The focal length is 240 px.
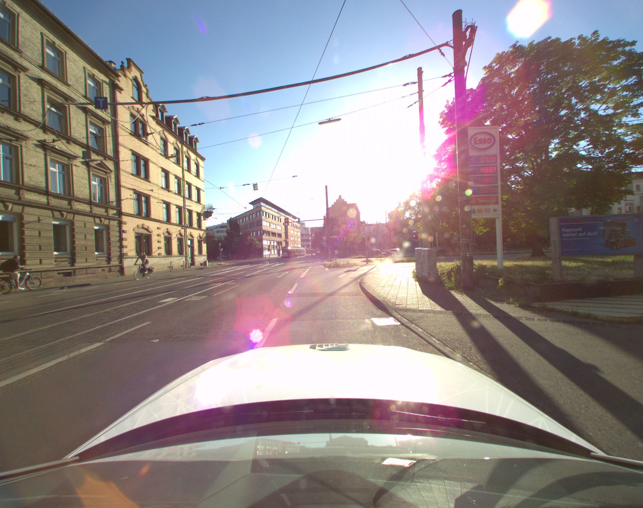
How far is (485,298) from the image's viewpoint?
6202 millimetres

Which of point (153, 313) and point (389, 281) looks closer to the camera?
point (153, 313)

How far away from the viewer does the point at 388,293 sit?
796cm

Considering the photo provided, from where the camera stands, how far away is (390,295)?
7630 millimetres

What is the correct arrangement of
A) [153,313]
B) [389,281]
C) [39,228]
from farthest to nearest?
[39,228]
[389,281]
[153,313]

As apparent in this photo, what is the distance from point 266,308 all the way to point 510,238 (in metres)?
17.3

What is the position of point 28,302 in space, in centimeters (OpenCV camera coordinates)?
(-1132, 188, 917)

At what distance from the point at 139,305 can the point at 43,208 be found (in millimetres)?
12561

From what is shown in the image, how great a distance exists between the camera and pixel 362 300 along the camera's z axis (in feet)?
24.9

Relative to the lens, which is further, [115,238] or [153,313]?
[115,238]

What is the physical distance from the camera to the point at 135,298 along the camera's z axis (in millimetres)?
8981

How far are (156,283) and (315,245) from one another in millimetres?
56436

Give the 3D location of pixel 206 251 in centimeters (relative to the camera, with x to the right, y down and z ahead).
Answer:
(-1705, -11, 3431)

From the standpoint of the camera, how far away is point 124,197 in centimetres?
1954

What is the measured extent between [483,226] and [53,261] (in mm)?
29028

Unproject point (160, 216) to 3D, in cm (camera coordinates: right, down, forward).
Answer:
(-1671, -356, 2429)

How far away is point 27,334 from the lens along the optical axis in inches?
195

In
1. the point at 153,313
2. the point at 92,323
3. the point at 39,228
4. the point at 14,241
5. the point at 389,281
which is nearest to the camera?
the point at 92,323

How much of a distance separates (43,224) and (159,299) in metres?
11.8

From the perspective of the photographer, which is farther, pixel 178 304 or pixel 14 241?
pixel 14 241

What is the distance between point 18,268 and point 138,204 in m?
11.1

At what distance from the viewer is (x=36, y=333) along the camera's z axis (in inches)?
198

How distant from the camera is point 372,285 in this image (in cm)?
983
